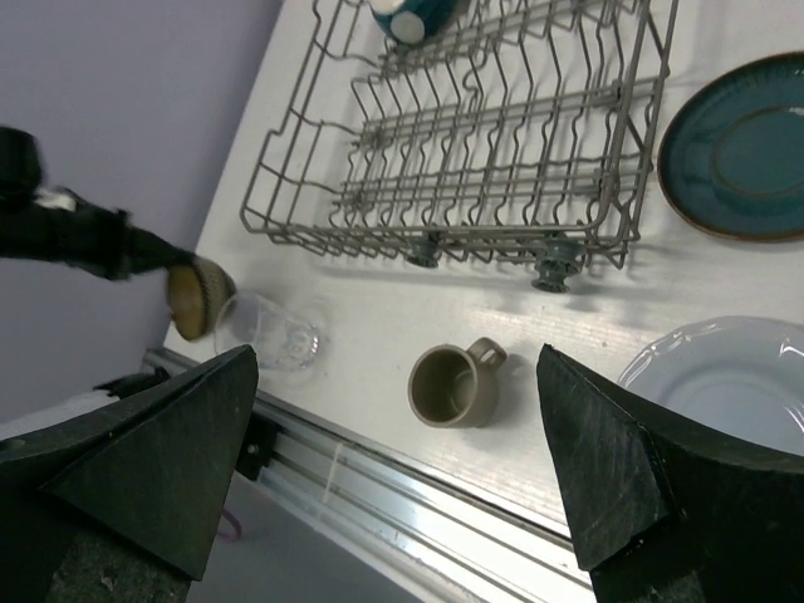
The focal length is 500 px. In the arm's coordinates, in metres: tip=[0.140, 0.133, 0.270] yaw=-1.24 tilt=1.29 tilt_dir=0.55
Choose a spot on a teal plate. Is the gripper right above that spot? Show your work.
Teal plate: at (733, 147)
Going straight down, the gripper lands at: (638, 426)
Gap right in the picture ≈ 0.093 m
Gap up in the picture ≈ 0.192 m
Picture right, in the arm's axes = (cos(yaw), sin(yaw)) = (cos(-1.24), sin(-1.24)) = (0.325, -0.946)
Picture up, in the arm's axes = (-sin(yaw), cos(yaw)) = (0.946, 0.325)
Move = gap right · picture right + gap up · picture up = 0.093 · (0.325, -0.946) + 0.192 · (0.946, 0.325) = (0.212, -0.026) m
New position = tip + move = (0.140, 0.133) + (0.212, -0.026) = (0.352, 0.107) m
Length of the move = √(0.212² + (-0.026)²) = 0.214 m
Lined up (within 0.02 m)? 0.214 ≥ 0.02, so no
